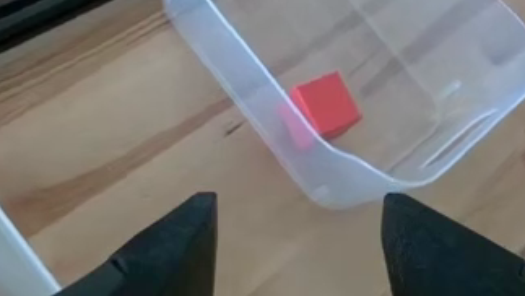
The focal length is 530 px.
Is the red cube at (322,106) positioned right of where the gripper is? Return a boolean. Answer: true
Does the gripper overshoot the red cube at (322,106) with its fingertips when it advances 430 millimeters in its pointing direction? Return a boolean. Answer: true
